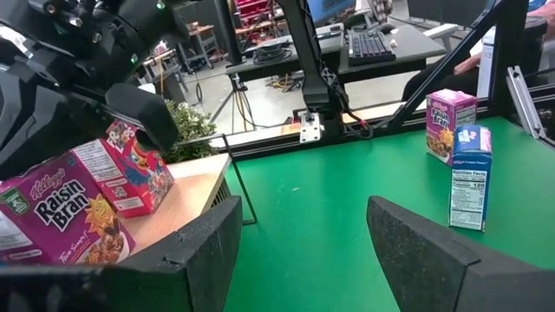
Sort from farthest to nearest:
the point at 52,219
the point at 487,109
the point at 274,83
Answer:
the point at 274,83 > the point at 487,109 > the point at 52,219

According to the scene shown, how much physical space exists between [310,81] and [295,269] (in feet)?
1.237

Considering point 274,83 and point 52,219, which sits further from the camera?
point 274,83

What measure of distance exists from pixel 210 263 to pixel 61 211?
22.6 cm

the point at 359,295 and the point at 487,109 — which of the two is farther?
the point at 487,109

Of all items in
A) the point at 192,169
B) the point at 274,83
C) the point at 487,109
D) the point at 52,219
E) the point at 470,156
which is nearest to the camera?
the point at 52,219

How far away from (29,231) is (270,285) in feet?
0.916

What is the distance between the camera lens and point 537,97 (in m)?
0.603

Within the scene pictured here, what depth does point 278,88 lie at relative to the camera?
3870 millimetres

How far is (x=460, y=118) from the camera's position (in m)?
0.454

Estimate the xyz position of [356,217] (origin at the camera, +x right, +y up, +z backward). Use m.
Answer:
(0.124, -0.096, -0.454)

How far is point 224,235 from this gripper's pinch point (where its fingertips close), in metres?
0.039

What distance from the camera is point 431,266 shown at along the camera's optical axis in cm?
6.8

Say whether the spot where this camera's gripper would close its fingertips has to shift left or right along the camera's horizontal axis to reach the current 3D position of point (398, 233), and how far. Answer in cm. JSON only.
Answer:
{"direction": "right", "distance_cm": 2.5}

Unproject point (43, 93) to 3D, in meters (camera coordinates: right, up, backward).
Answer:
(-0.172, 0.048, -0.203)

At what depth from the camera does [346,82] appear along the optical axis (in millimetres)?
1013

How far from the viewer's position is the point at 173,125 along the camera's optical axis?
23.6 cm

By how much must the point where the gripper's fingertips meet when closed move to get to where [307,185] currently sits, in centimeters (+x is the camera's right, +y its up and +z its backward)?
(4.4, -3.5, -45.1)

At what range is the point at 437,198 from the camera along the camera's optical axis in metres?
0.446

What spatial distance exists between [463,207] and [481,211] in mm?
20

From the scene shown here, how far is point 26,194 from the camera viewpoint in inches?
8.11

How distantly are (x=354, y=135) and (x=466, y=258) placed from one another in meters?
0.622

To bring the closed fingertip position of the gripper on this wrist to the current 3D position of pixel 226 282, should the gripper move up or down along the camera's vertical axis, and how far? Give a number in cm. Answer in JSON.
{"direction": "down", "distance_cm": 2.0}

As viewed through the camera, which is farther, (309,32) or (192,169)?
(309,32)

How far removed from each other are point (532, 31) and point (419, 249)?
116.0 centimetres

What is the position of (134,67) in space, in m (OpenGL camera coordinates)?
(-0.133, 0.084, -0.255)

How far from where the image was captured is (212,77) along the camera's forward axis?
4.971 metres
